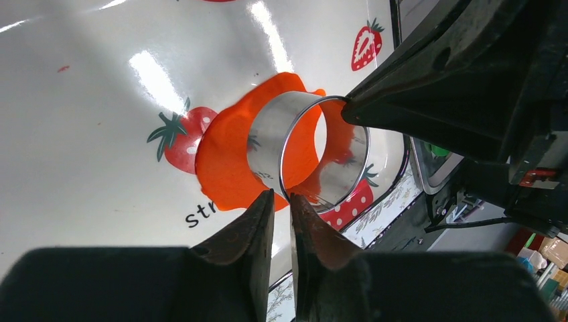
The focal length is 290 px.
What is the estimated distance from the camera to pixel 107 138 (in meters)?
0.17

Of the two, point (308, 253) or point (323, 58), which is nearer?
point (308, 253)

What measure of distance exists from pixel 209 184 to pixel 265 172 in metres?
0.07

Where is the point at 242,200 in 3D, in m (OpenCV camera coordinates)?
(-0.035, 0.029, 0.231)

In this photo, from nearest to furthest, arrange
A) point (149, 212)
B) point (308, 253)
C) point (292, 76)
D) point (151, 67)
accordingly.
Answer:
point (308, 253) < point (151, 67) < point (149, 212) < point (292, 76)

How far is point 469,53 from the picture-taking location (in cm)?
8.0

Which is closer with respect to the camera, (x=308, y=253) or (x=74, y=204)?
(x=308, y=253)

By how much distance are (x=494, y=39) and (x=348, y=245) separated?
0.07 m

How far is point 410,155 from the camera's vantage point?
346 millimetres

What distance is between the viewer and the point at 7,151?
0.14 m

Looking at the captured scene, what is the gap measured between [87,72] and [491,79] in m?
0.19

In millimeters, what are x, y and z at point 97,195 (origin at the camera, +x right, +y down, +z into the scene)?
(-114, 19, 172)

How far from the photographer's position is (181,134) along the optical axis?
0.621 feet

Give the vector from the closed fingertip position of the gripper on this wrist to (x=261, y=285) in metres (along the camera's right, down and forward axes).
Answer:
(-0.006, 0.022, -0.053)

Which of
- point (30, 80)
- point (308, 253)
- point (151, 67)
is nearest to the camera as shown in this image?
point (308, 253)

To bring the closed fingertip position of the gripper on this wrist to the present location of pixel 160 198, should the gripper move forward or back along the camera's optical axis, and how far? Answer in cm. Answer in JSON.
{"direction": "forward", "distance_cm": 4.5}

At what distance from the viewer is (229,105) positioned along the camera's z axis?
20.1 centimetres

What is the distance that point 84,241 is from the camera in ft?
0.58

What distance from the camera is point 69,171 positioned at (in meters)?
0.16

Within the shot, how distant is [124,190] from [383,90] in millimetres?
161

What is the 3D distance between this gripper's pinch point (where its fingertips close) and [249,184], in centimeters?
8.5

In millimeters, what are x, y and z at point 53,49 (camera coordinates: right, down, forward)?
(-115, -56, 141)

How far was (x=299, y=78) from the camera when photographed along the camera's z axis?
225mm

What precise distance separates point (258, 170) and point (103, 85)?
0.10 m

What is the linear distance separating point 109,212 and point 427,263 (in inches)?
7.67

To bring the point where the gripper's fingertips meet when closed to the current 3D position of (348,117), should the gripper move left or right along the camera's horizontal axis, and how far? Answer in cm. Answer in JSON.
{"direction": "right", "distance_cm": 3.7}

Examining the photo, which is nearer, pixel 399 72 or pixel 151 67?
pixel 399 72
